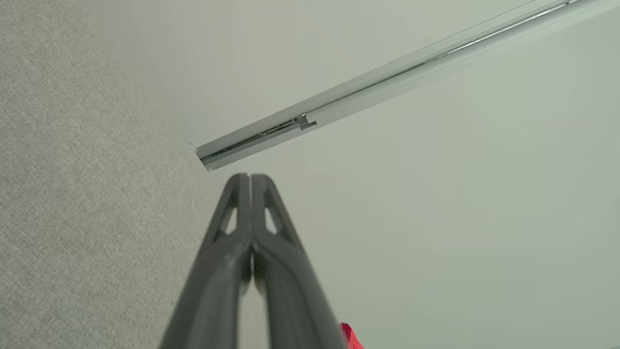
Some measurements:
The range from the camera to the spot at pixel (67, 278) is 19.1cm.
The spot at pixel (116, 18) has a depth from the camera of 62.9cm.
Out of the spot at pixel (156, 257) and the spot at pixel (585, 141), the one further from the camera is the spot at pixel (585, 141).
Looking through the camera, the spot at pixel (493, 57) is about 75.4cm away.
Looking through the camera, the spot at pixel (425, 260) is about 101.5cm away.
